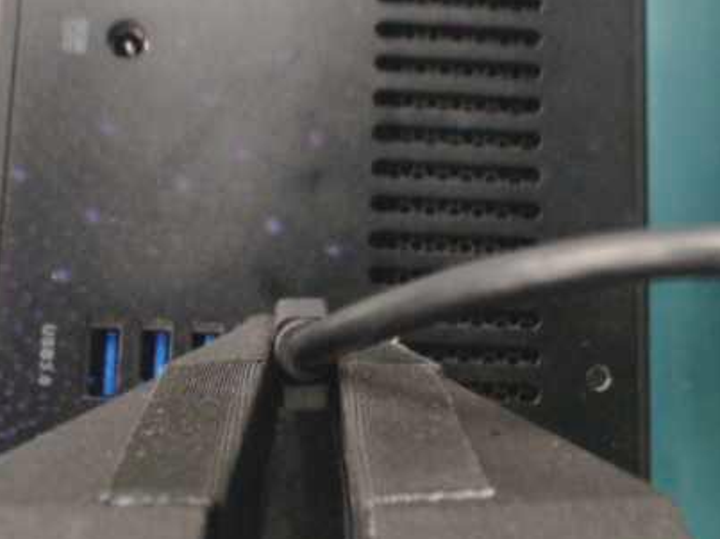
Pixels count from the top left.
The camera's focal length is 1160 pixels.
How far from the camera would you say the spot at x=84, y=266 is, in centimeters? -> Roughly 19.3cm
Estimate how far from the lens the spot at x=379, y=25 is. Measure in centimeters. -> Roughly 20.7cm
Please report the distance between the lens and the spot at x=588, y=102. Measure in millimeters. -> Roughly 207mm
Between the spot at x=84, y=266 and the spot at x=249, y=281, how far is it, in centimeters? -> Roughly 2.8cm
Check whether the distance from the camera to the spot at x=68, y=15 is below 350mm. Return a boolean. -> True
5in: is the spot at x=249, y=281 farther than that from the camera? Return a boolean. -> True
